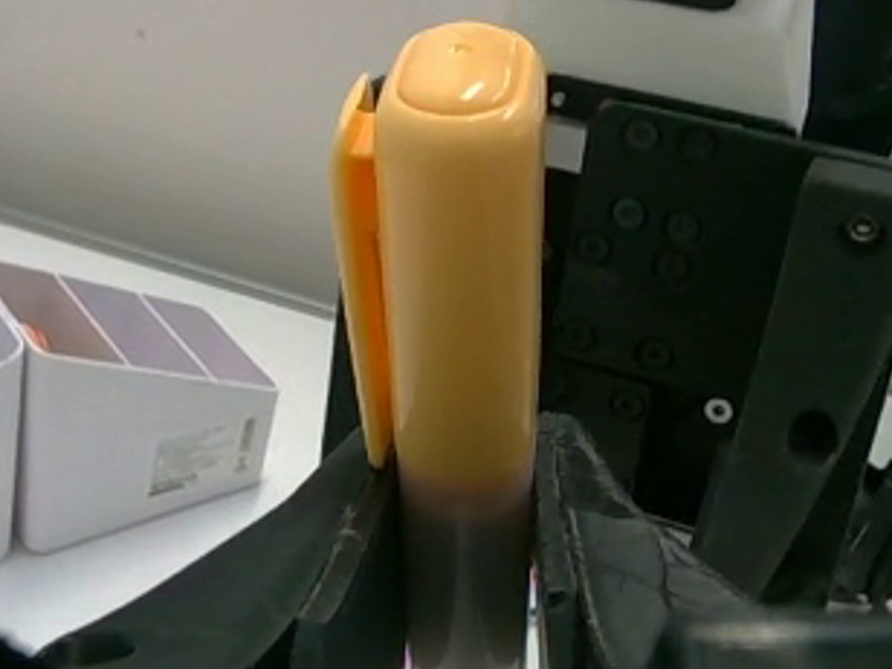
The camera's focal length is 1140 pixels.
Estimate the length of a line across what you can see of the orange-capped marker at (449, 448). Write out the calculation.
Actual size ≈ 1.7 cm
Edges: (369, 448), (531, 448)
Apparent size = 531 − 369 = 162 px
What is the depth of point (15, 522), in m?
0.586
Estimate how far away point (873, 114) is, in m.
0.262
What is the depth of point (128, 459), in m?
0.593
